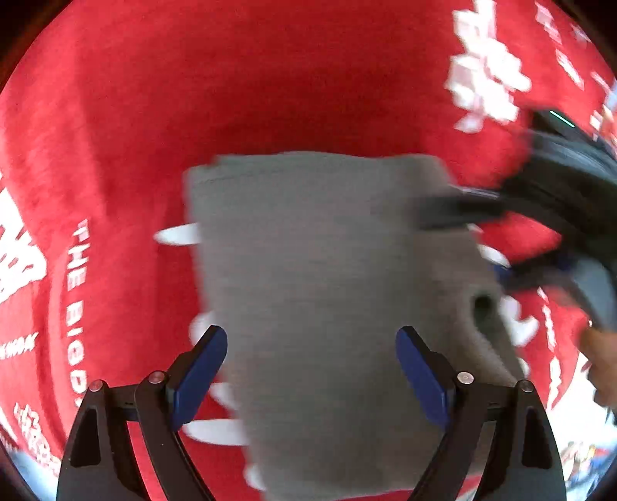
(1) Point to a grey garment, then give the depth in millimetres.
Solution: <316, 269>, 196 mm
